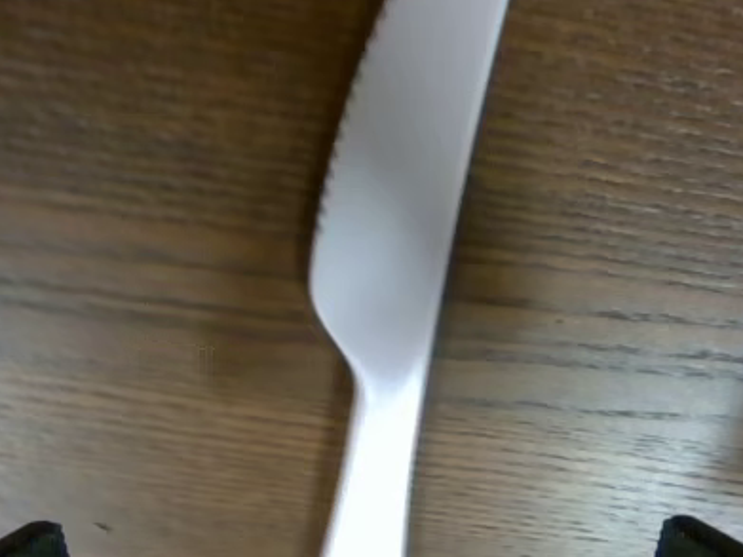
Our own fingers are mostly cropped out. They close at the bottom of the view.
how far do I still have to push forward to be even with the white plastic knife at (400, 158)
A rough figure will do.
Around 0.03 metres forward.
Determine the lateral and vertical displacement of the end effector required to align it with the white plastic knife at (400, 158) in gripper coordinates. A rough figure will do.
It's 0.01 metres right and 0.05 metres up.
